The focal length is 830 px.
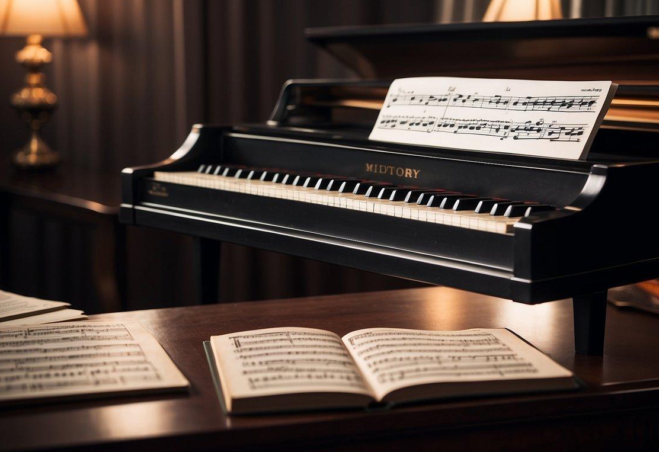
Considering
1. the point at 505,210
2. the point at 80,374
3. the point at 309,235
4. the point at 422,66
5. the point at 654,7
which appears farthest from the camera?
the point at 654,7

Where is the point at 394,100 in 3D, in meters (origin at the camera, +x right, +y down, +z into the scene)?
(0.17, -0.32, 2.10)

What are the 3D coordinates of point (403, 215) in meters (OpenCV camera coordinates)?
(0.15, -0.02, 1.74)

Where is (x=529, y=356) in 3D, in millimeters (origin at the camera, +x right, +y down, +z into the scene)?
(344, 224, 1422)

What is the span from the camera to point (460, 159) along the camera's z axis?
1835mm

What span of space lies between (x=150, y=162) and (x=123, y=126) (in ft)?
0.71

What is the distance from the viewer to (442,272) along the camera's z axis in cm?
167

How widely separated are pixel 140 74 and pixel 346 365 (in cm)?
293

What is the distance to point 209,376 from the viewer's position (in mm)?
1422

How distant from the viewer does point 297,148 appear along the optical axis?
2.24 m

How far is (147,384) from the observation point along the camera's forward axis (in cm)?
131

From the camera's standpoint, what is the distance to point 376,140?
6.72ft

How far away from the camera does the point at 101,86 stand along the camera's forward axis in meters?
3.95

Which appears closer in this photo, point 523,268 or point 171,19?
point 523,268

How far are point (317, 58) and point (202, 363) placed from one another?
286 centimetres

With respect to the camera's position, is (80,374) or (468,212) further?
(468,212)

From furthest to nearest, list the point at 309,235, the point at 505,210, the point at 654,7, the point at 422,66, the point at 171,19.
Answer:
the point at 171,19, the point at 654,7, the point at 422,66, the point at 309,235, the point at 505,210

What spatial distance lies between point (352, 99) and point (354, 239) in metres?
0.81

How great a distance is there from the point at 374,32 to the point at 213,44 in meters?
1.73

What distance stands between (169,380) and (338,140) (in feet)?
3.16

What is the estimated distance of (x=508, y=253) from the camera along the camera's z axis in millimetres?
1527

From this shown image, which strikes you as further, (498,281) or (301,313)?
(301,313)

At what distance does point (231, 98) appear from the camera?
403 cm
